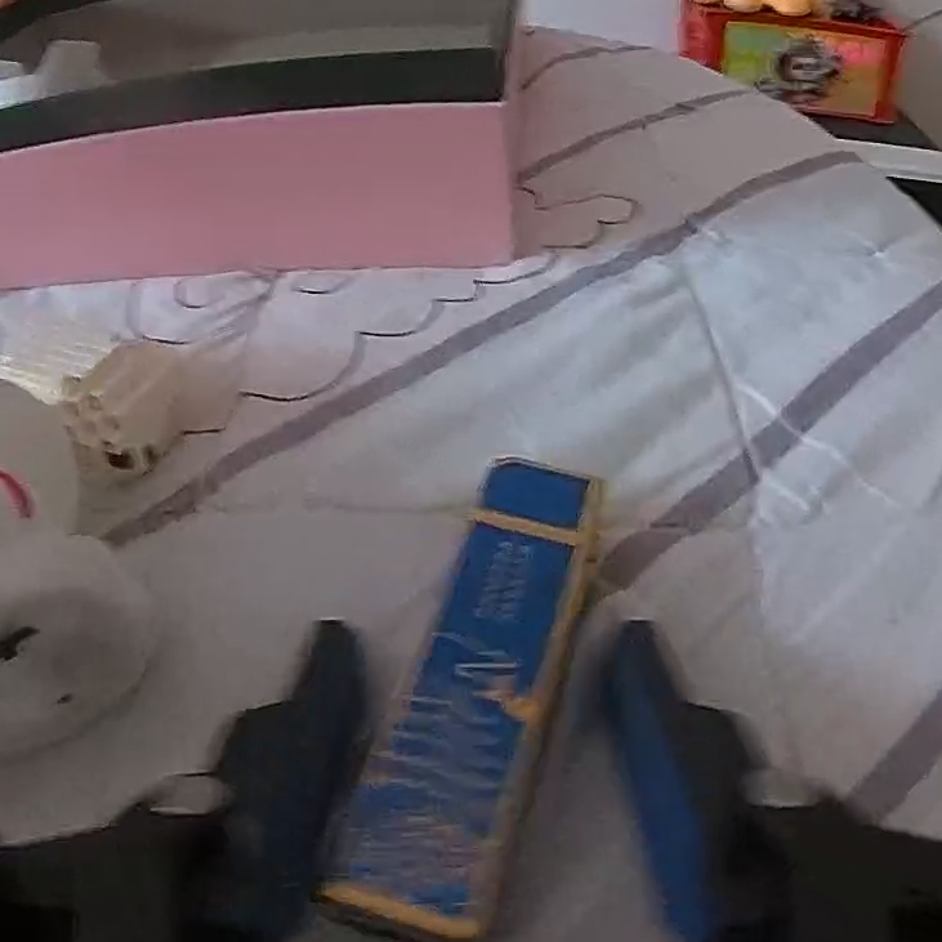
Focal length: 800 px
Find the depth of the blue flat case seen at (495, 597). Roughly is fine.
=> 0.11 m
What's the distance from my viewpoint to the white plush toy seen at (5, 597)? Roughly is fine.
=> 0.09 m
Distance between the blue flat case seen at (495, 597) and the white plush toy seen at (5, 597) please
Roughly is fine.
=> 0.07 m
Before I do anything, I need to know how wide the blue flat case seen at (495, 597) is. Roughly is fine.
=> 0.02 m
